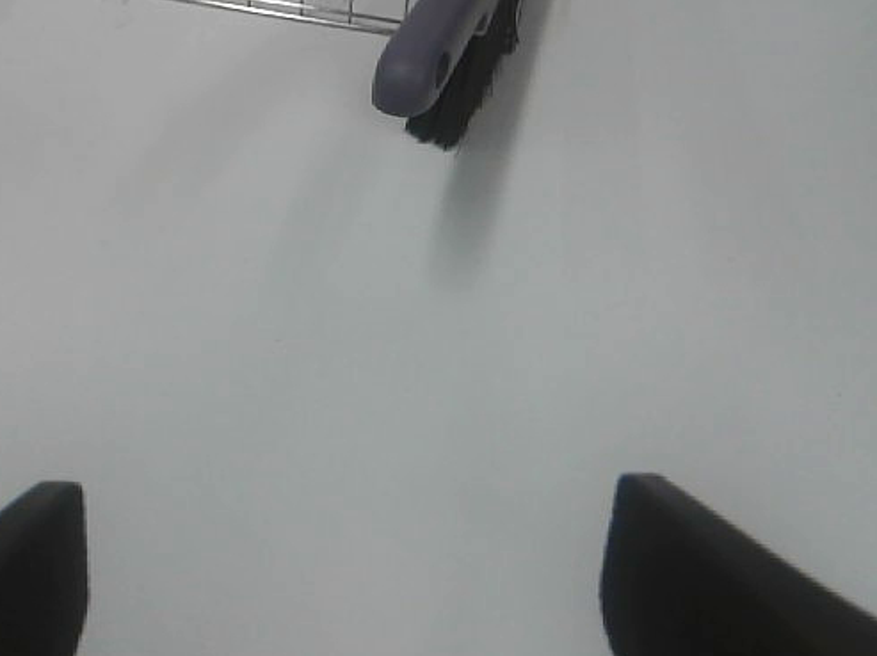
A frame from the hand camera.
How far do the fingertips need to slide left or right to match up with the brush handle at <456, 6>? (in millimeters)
right: 59 mm
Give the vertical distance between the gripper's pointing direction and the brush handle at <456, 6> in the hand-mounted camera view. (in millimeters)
up: 56 mm
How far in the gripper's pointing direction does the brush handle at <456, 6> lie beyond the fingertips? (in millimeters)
330 mm
